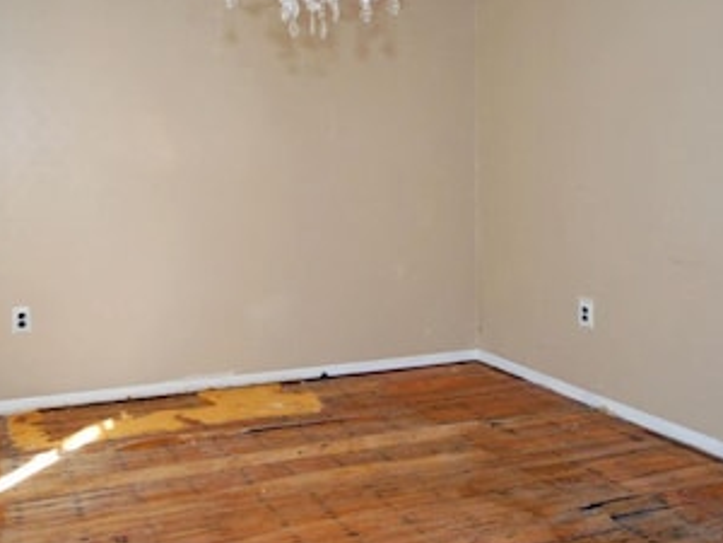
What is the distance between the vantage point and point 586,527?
2595 millimetres

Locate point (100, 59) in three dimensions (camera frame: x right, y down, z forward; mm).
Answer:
(-1358, -1102, 3296)

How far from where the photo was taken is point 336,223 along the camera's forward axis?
13.3 ft

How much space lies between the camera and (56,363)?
338 centimetres

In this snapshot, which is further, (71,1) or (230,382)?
(230,382)

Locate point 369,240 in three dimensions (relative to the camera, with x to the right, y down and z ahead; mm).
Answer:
(23, -199, 4177)

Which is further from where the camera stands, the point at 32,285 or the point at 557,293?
the point at 557,293

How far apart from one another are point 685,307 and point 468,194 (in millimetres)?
1493

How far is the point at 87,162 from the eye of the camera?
3339 millimetres

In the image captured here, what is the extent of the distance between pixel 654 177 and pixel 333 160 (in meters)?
1.62

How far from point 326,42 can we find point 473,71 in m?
1.01

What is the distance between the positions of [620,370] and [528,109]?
148cm

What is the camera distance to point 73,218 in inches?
132

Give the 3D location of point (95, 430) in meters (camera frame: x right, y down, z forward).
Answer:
(-1.28, 0.76, 3.15)

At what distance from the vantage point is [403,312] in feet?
14.2

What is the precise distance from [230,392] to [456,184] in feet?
6.23

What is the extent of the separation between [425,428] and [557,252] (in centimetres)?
127

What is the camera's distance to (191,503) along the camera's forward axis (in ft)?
8.39

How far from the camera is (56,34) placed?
3.18 metres

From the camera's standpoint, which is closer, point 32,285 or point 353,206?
point 32,285

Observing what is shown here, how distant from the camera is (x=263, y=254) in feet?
12.7
